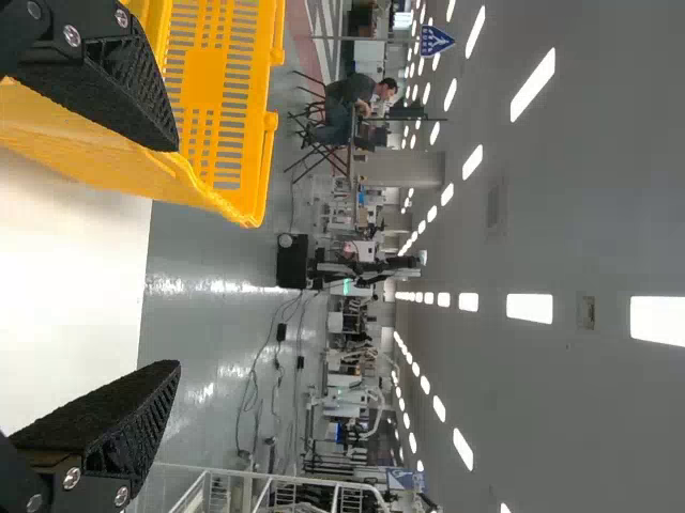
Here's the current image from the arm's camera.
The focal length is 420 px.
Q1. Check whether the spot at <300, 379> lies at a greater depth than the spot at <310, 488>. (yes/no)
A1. Yes.

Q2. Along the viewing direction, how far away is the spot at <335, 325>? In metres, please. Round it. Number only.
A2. 8.8

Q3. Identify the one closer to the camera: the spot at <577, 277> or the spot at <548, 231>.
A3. spot at <577, 277>

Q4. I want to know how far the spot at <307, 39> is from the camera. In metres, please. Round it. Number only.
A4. 5.8

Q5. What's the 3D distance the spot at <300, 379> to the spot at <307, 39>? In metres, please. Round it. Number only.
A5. 4.9

